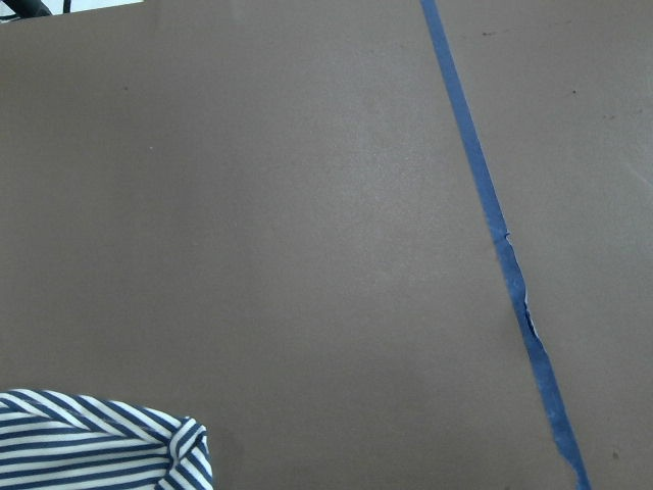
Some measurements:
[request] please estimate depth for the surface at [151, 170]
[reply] 0.293 m or so.
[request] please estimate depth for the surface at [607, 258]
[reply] 0.264 m or so.
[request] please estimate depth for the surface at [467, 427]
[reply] 0.234 m or so.
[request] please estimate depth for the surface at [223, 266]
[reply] 0.268 m or so.
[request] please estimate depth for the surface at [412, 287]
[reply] 0.261 m or so.
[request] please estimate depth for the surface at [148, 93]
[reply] 0.316 m or so.
